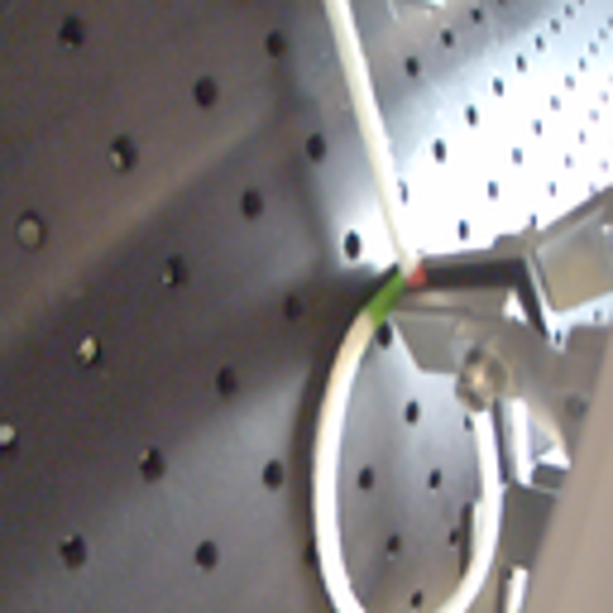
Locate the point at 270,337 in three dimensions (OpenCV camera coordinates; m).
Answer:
(-0.011, 0.005, 0.132)

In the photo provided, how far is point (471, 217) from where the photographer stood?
181mm

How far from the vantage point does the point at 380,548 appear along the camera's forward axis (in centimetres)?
16.0

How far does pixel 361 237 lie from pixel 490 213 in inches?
2.74

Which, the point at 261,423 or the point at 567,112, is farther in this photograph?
the point at 567,112

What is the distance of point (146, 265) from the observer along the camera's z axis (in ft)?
0.365

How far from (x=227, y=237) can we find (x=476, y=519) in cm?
13.0

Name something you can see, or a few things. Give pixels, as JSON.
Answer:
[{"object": "green band", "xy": [390, 304]}]

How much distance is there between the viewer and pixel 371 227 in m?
0.151

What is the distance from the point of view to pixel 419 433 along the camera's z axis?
0.168 m

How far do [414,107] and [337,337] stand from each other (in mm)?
65

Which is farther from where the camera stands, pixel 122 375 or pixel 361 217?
pixel 361 217

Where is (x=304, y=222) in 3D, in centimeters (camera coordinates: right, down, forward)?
(-0.2, -1.8, 13.7)

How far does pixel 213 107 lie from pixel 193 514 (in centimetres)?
7.7

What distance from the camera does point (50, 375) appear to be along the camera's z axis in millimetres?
99

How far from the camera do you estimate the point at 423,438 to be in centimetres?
17.0

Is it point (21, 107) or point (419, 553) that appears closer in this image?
point (21, 107)

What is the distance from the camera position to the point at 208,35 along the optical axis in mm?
117
